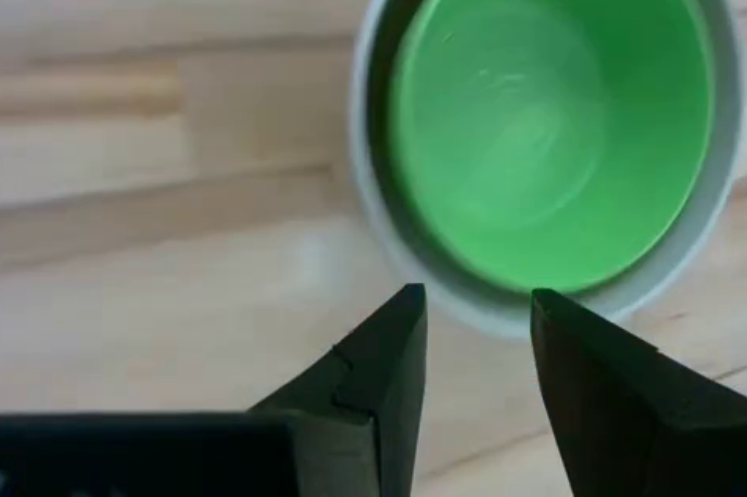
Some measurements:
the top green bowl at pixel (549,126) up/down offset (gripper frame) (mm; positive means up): +17
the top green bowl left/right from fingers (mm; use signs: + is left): -41
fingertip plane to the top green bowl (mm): 131
